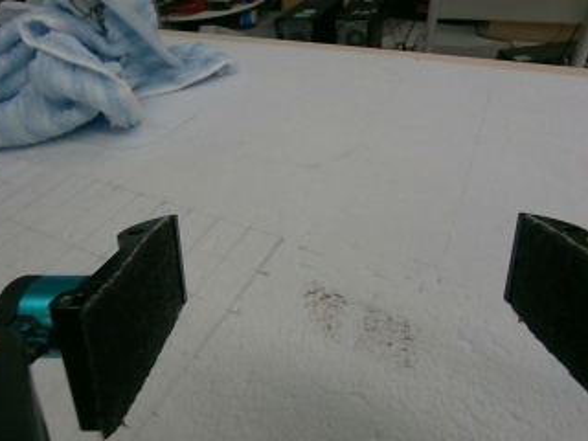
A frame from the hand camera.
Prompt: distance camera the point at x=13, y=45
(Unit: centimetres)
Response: about 29.6 centimetres

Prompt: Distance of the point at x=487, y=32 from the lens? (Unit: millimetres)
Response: about 2015 millimetres

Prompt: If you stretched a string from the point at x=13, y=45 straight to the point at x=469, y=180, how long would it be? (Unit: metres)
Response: about 0.333 metres

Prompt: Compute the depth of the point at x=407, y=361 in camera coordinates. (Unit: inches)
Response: about 5.8 inches

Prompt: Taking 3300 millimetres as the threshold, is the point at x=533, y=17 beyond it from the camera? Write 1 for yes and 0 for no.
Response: 0

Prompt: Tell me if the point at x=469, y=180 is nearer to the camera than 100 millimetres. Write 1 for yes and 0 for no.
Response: 0

